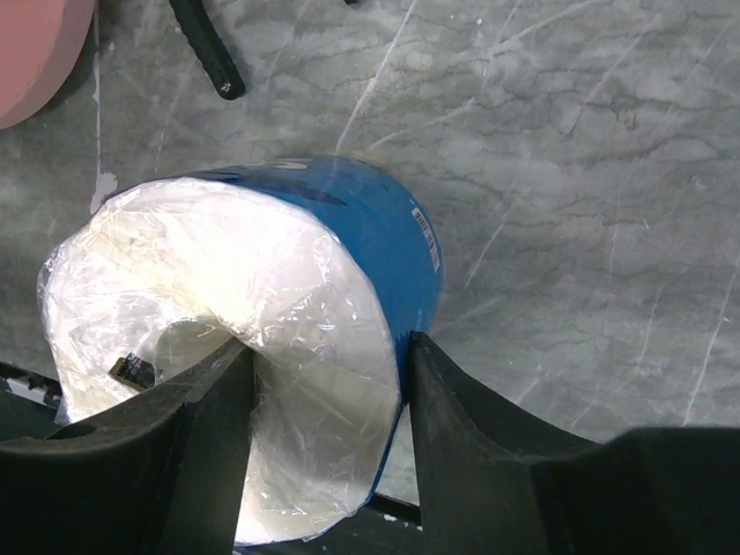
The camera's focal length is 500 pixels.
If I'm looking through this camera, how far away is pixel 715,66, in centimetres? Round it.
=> roughly 17 centimetres
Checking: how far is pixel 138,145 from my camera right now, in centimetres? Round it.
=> roughly 24 centimetres
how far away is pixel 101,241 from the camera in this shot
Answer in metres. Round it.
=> roughly 0.13 metres
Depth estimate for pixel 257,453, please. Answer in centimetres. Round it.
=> roughly 14 centimetres
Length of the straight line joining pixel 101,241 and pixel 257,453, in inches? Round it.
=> roughly 3 inches
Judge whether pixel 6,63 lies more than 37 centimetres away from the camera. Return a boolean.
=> false
